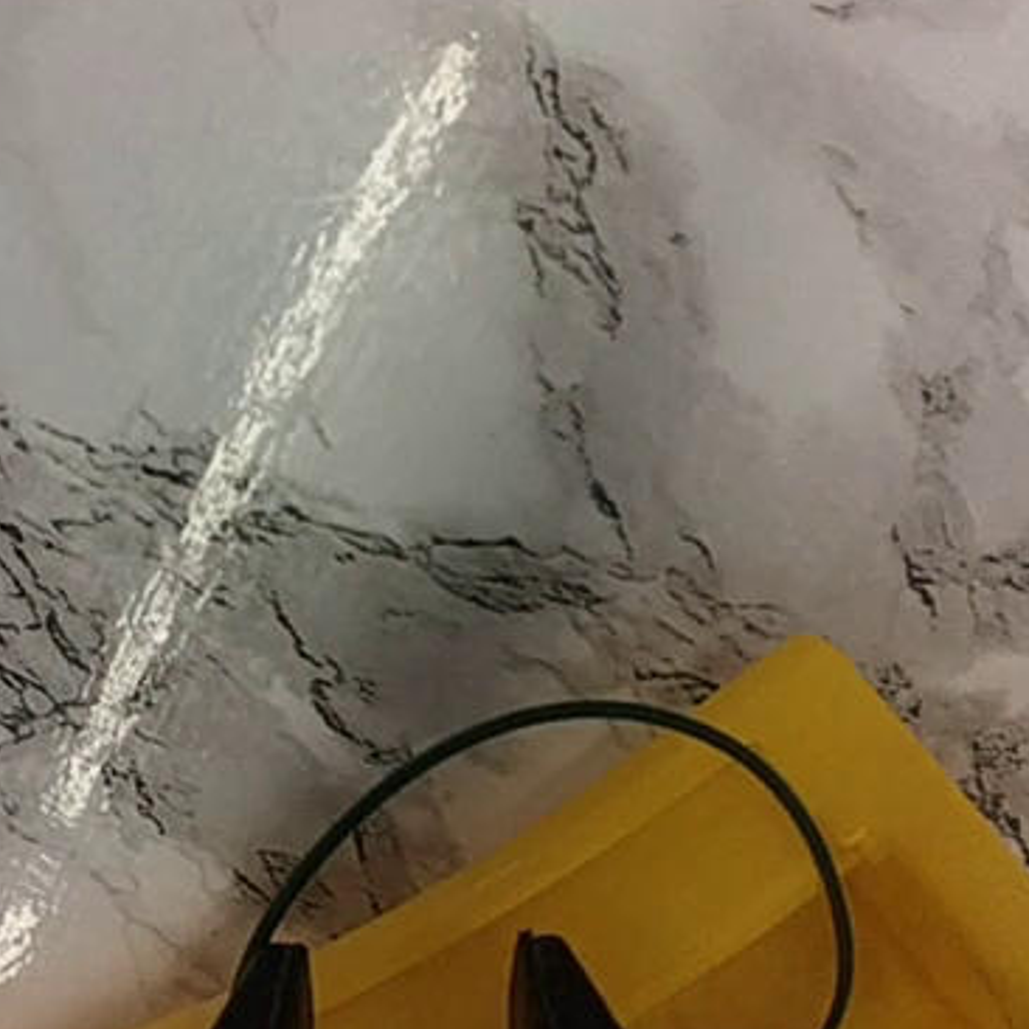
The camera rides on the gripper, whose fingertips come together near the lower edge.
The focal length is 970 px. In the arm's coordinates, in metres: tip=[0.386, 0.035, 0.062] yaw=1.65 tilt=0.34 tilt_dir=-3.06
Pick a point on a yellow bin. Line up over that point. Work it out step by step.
Yellow bin: pixel (673, 878)
Where the gripper would land: (411, 793)
Offset right in the picture ≈ 0.030 m
Offset up in the picture ≈ 0.005 m (measured in the arm's xy plane; from this camera angle, the point appears below the landing spot)
Picture right, in the arm's axes = (cos(yaw), sin(yaw)) = (cos(1.65), sin(1.65)) = (-0.079, 0.997)
Picture up, in the arm's axes = (-sin(yaw), cos(yaw)) = (-0.997, -0.079)
Move = offset right × picture right + offset up × picture up = 0.030 × (-0.079, 0.997) + 0.005 × (-0.997, -0.079) = (-0.007, 0.030) m
Target = tip + move = (0.386, 0.035) + (-0.007, 0.030) = (0.379, 0.065) m
Length of the move = √((-0.007)² + 0.030²) = 0.031 m
Lined up before moving (within 0.02 m)? 0.031 ≥ 0.02, so no
